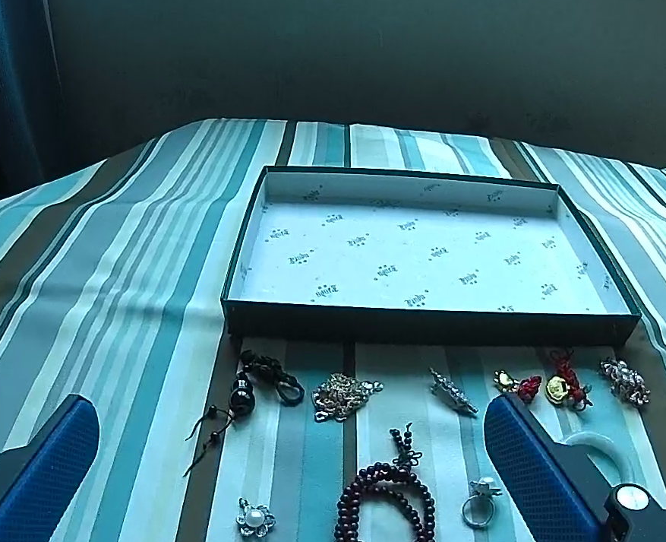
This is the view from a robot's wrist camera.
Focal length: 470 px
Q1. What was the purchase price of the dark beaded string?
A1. The purchase price of the dark beaded string cannot be determined from the photo.

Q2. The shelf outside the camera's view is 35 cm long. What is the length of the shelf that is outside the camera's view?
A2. It is 35 cm.

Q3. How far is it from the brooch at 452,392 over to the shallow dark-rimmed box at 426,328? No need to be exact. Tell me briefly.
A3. Roughly 52mm in a straight line.

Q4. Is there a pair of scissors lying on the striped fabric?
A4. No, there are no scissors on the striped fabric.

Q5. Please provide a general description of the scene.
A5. An open, shallow box with a pale patterned interior rests on fabric striped in blue, white, grey and brown. Several small ornaments and pieces of jewellery, including a string of dark beads, are laid out in front of it. Two blue-padded gripper fingers extend into view from the lower left and lower right.

